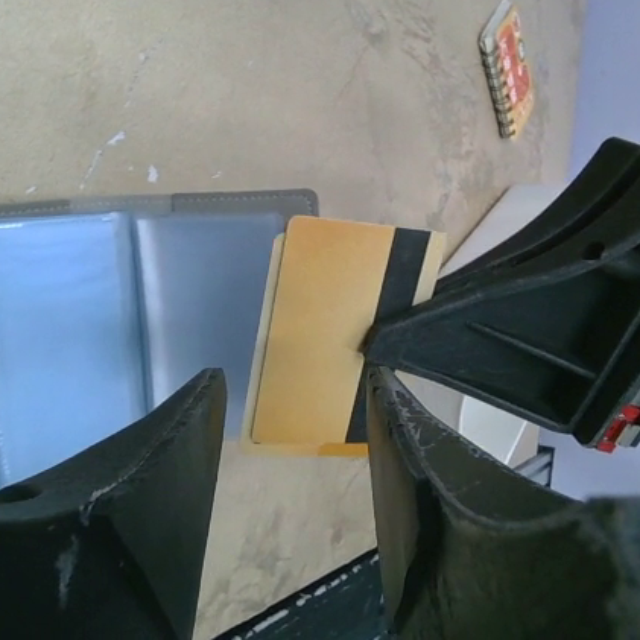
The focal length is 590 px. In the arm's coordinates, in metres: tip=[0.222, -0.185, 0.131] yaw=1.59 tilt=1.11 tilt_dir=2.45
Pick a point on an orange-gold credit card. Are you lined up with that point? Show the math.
Orange-gold credit card: at (342, 275)
Where the gripper would land if it went straight down: (67, 334)
Offset right in the image ≈ 0.043 m
Offset up in the image ≈ 0.023 m
Image right, in the arm's axes = (cos(yaw), sin(yaw)) = (cos(1.59), sin(1.59)) = (-0.019, 1.000)
Image up, in the arm's axes = (-sin(yaw), cos(yaw)) = (-1.000, -0.019)
Move = offset right × image right + offset up × image up = 0.043 × (-0.019, 1.000) + 0.023 × (-1.000, -0.019) = (-0.024, 0.043) m
New position = tip + move = (0.222, -0.185) + (-0.024, 0.043) = (0.198, -0.142) m
Length of the move = √((-0.024)² + 0.043²) = 0.049 m
Lined up (within 0.02 m)? 0.049 ≥ 0.02, so no
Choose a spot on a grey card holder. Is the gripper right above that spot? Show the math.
Grey card holder: at (204, 228)
Where the gripper would land if it went straight down: (67, 334)
Offset right in the image ≈ 0.077 m
Offset up in the image ≈ 0.038 m
Image right, in the arm's axes = (cos(yaw), sin(yaw)) = (cos(1.59), sin(1.59)) = (-0.019, 1.000)
Image up, in the arm's axes = (-sin(yaw), cos(yaw)) = (-1.000, -0.019)
Move = offset right × image right + offset up × image up = 0.077 × (-0.019, 1.000) + 0.038 × (-1.000, -0.019) = (-0.039, 0.076) m
New position = tip + move = (0.222, -0.185) + (-0.039, 0.076) = (0.183, -0.109) m
Length of the move = √((-0.039)² + 0.076²) = 0.085 m
Lined up (within 0.02 m)? 0.085 ≥ 0.02, so no
